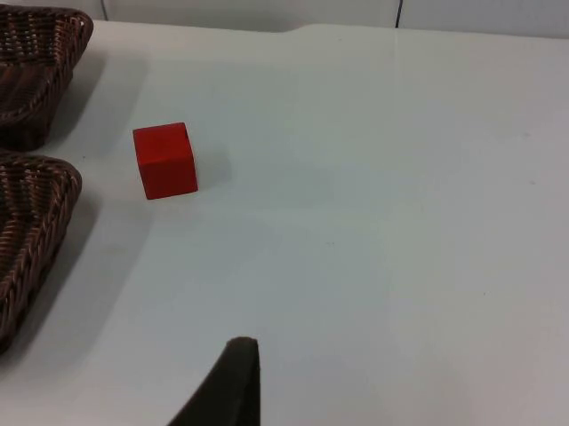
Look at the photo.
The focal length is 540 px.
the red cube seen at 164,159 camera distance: 49 cm
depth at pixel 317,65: 66 cm
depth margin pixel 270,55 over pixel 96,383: 28 cm
